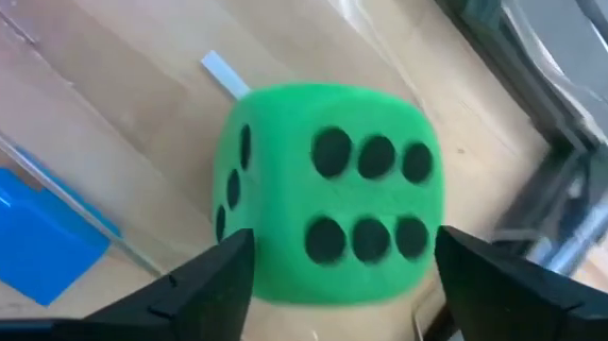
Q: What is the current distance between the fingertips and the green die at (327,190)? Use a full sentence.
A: From the end effector fingertips to the green die at (327,190) it is 2.1 cm.
